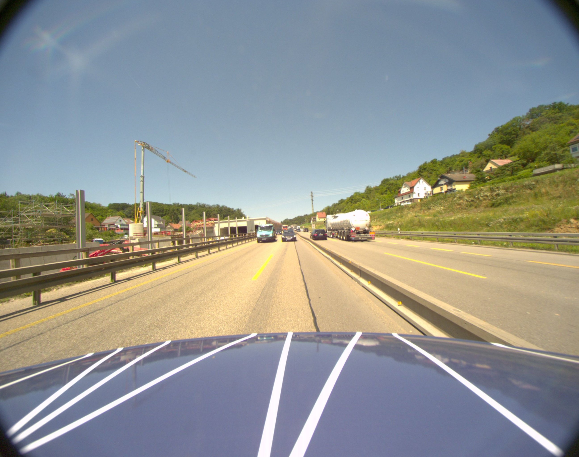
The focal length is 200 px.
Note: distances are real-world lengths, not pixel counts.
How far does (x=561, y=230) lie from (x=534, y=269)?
1192 centimetres

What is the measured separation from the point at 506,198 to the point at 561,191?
5.53 meters

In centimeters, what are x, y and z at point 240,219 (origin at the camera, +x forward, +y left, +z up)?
(7543, 1843, 414)

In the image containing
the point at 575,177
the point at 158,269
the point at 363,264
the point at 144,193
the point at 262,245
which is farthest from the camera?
the point at 144,193

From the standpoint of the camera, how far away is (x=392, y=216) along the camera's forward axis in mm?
55333

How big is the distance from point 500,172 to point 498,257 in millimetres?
75084

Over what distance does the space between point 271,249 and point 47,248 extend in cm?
3110

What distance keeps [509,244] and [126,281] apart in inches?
763

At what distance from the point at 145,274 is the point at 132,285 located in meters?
2.03

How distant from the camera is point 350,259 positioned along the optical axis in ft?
33.6

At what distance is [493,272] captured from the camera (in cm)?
679

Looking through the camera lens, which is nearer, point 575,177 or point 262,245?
point 262,245

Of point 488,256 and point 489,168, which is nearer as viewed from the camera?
point 488,256

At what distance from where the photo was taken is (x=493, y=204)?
3306cm

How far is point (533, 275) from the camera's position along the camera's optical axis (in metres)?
6.25

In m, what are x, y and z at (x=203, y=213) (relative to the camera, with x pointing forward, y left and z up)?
(25.35, 10.81, 2.14)

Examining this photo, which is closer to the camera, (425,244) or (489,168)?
(425,244)

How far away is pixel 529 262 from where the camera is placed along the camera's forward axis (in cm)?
826

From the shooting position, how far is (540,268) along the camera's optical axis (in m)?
7.06

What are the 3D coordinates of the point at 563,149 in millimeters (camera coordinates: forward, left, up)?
(47788, -63998, 19015)

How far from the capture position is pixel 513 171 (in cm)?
5215

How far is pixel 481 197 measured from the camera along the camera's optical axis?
3580 cm

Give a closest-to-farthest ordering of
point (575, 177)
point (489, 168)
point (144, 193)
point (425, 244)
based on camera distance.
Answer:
point (425, 244) → point (575, 177) → point (144, 193) → point (489, 168)
